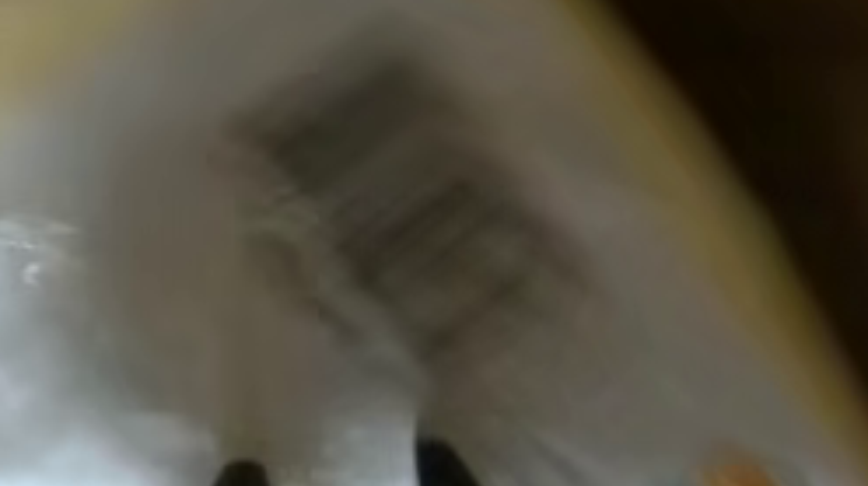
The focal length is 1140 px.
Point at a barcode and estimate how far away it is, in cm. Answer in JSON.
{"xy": [446, 249], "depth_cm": 11.2}
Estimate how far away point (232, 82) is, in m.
0.109
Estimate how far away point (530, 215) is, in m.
0.111
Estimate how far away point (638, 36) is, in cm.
11.6
